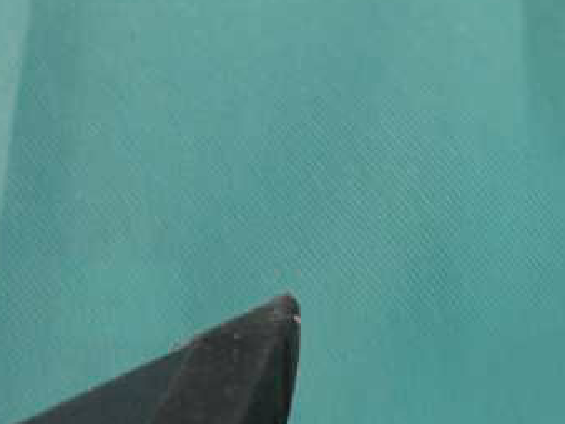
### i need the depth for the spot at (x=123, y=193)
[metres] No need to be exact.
0.26 m.

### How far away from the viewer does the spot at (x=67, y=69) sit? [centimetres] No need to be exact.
26 cm.

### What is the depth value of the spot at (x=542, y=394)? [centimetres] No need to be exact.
25 cm.

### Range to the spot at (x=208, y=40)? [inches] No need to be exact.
11 in.

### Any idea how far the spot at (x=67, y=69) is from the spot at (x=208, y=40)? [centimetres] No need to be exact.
4 cm.

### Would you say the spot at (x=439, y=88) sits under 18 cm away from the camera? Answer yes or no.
No.

